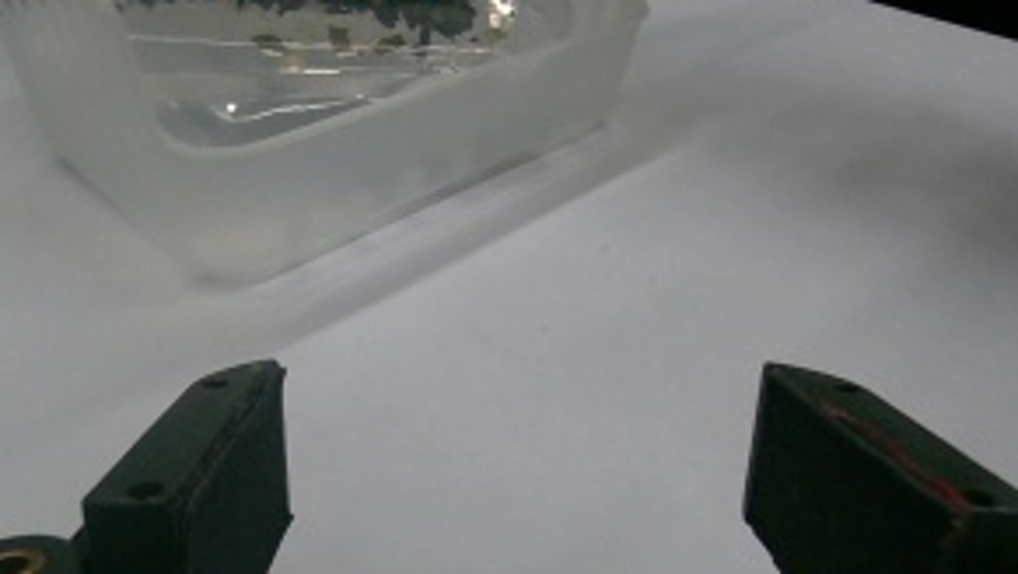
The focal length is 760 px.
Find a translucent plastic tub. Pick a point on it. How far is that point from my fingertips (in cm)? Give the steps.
Where the fingertips would meet: pixel (509, 421), depth: about 11.4 cm
Translucent plastic tub: pixel (278, 89), depth: about 34.9 cm
Forward = object depth - fingertip depth = 34.9 - 11.4 = 23.5 cm
Right of the fingertips: about -8.6 cm
Down from the fingertips: about -13.8 cm
Total distance = sqrt(forward^2 + right^2 + down^2) = sqrt(23.5^2 + (-8.6)^2 + (-13.8)^2) = 28.6 cm
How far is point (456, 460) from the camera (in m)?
0.203
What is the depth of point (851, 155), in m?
0.350
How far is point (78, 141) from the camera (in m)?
0.260
